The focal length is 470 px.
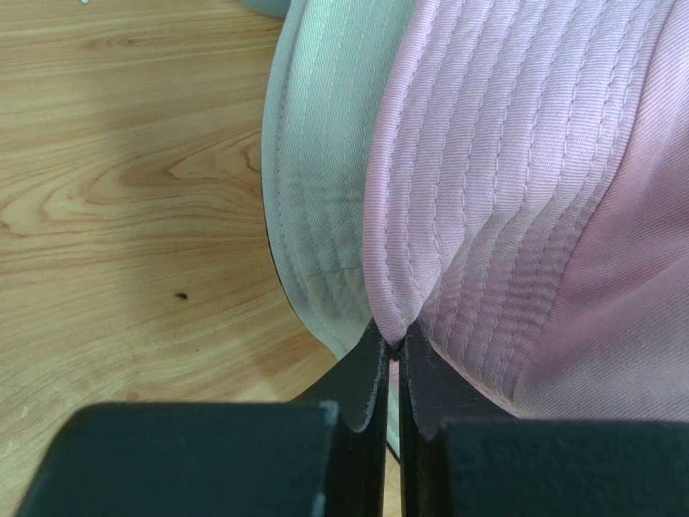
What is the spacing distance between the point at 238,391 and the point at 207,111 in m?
0.148

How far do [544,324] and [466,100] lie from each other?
0.068 meters

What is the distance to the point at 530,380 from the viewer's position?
0.131 m

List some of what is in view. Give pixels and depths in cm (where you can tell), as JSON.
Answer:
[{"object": "beige brim", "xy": [325, 205]}, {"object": "pink hat", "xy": [535, 194], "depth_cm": 12.4}]

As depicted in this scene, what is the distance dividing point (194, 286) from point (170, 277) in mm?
12

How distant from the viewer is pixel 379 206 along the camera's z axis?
12.0 cm

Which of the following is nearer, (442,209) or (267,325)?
(442,209)

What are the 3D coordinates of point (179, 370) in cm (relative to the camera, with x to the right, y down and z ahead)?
(-8.0, 5.4, 23.6)

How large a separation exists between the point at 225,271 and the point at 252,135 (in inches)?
3.05

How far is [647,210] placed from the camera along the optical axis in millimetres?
120

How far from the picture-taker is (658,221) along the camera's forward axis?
0.390 feet

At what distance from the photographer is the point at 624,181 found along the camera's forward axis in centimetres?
12.2

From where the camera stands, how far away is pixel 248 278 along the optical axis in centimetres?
25.5

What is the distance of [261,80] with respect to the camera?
272 mm

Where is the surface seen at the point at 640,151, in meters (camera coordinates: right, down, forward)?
(0.081, -0.029, 0.120)

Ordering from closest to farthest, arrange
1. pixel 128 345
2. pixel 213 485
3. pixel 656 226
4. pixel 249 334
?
pixel 213 485 < pixel 656 226 < pixel 128 345 < pixel 249 334

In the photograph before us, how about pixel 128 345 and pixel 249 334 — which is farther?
pixel 249 334

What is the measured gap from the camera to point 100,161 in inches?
9.26
